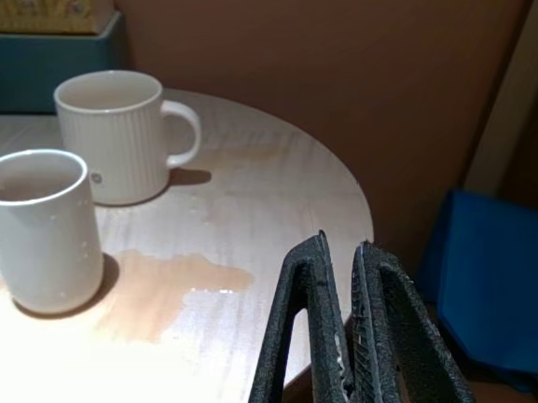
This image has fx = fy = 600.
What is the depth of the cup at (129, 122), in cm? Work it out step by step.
True size ≈ 12.3 cm
Edge pixels: (118, 71), (146, 199)
Apparent size = √((146 - 118)² + (199 - 71)²) = 131 px
Depth = focal length × true size / apparent size = 600 × 12.3 / 131 = 56.3 cm
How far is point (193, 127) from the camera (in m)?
0.56
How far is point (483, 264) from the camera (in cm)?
80.6
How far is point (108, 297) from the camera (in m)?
0.46
